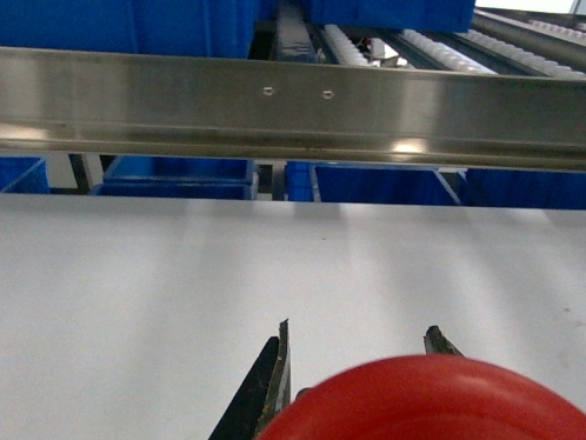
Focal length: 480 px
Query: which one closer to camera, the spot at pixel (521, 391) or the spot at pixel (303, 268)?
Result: The spot at pixel (521, 391).
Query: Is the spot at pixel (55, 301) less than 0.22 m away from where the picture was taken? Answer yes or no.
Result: No.
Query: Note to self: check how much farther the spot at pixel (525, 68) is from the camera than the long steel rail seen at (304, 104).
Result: 0.131 m.
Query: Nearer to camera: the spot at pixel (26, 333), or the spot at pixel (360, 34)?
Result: The spot at pixel (26, 333).
